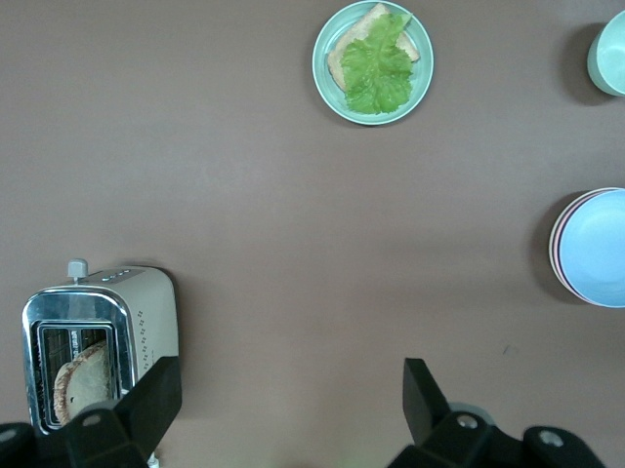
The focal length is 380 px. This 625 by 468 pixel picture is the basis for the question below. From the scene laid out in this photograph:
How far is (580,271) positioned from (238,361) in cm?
63.6

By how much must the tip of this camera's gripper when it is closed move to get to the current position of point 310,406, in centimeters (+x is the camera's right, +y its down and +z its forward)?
(0.0, 25.4, 54.4)

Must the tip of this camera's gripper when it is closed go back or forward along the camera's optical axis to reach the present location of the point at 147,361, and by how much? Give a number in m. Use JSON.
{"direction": "forward", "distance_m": 0.396}

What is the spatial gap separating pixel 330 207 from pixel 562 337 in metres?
0.493

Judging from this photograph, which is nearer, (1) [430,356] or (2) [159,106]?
(2) [159,106]

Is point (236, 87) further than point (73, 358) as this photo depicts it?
Yes

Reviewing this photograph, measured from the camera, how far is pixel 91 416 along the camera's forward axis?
10.5 centimetres

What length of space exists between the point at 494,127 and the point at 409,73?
17.9 cm

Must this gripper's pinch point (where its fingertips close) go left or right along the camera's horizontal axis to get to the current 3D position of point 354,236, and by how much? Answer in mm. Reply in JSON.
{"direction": "right", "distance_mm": 78}

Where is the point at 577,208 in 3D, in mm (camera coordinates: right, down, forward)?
(436, -50, 625)

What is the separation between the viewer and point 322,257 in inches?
26.68

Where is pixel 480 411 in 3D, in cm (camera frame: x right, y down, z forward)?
(31.2, 32.8, 70.8)

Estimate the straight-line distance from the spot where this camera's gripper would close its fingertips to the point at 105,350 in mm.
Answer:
468

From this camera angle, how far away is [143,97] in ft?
2.130

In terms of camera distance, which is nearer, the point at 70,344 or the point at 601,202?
the point at 70,344

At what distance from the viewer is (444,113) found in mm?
650

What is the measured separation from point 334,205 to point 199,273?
27.2 centimetres

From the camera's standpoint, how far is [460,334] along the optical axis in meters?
0.692

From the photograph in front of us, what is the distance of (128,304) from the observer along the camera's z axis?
523 mm

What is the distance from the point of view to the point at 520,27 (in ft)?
2.082

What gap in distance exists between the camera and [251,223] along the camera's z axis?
672mm

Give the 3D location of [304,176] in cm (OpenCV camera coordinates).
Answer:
(-2.0, -10.7, 66.3)

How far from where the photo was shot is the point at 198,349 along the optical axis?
0.698 meters

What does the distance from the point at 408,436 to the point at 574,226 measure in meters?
0.486

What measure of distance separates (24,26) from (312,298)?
0.676 metres
